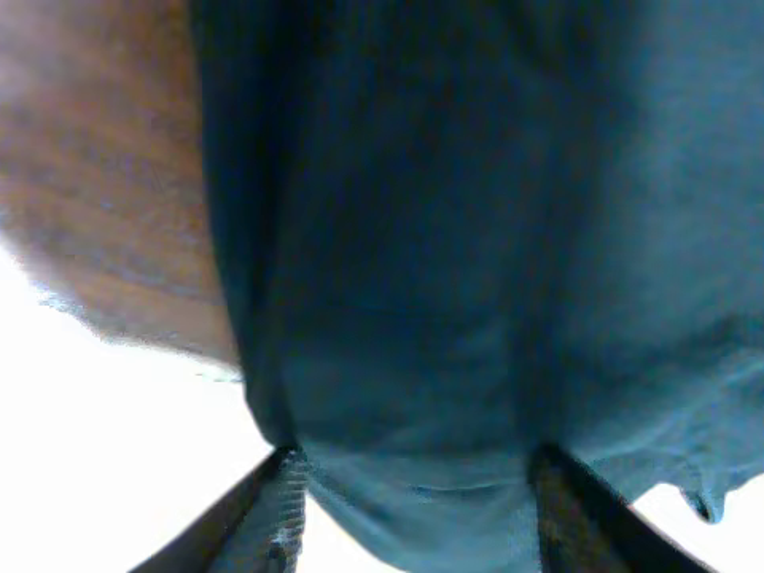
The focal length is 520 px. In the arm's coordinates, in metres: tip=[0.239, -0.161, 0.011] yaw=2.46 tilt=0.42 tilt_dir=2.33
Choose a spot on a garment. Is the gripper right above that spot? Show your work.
Garment: pixel (562, 198)
Spot straight below the gripper: (363, 392)
Gap right in the picture ≈ 0.044 m
Gap up in the picture ≈ 0.040 m
Picture right, in the arm's axes = (cos(yaw), sin(yaw)) = (cos(2.46), sin(2.46)) = (-0.777, 0.630)
Picture up, in the arm's axes = (-sin(yaw), cos(yaw)) = (-0.630, -0.777)
Move = gap right * picture right + gap up * picture up = 0.044 * (-0.777, 0.630) + 0.040 * (-0.630, -0.777) = (-0.059, -0.003) m
New position = tip + move = (0.239, -0.161) + (-0.059, -0.003) = (0.180, -0.164) m
Length of the move = sqrt((-0.059)^2 + (-0.003)^2) = 0.059 m
Lined up (within 0.02 m)? 0.059 >= 0.02, so no
